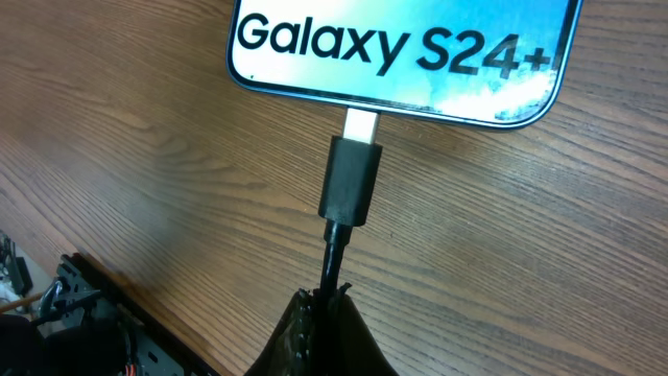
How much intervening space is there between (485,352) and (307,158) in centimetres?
22.0

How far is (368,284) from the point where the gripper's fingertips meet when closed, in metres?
0.21

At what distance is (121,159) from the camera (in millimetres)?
434

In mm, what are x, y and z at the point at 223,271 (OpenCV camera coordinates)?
(-114, 90, 360)

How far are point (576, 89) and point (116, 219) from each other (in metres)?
0.51

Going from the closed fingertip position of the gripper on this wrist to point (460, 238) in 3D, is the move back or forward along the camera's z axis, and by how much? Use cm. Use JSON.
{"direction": "forward", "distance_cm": 17.2}

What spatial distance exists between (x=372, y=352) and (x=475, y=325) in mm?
237

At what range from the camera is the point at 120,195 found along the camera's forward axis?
0.43 metres

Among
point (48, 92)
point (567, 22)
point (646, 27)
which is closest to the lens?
point (567, 22)

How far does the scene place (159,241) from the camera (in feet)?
1.32

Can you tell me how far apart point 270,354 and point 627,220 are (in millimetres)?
267

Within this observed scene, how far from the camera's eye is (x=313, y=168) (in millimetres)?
322

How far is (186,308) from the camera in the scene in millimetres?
380

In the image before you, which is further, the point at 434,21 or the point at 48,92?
the point at 48,92

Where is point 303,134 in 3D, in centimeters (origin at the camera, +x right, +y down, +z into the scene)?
(-2.7, -5.0, 32.8)

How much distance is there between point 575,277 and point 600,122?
11.0 centimetres

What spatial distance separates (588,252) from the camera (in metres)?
0.23

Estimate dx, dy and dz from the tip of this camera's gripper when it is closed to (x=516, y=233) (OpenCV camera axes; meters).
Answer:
(0.139, 0.000, 0.157)

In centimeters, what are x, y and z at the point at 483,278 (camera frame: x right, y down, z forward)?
(11.8, 7.1, 25.9)

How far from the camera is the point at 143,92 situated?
42.3cm

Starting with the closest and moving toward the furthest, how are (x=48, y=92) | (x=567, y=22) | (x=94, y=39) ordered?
(x=567, y=22)
(x=94, y=39)
(x=48, y=92)

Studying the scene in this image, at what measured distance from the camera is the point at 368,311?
29.4 centimetres

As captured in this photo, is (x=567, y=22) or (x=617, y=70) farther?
(x=617, y=70)

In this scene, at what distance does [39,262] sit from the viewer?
50.6cm

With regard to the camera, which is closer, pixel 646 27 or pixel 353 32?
pixel 353 32

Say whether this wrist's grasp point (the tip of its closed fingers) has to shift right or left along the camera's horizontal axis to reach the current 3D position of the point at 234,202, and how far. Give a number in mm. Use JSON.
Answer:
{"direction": "left", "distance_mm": 102}

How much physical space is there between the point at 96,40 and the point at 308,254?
1.415ft
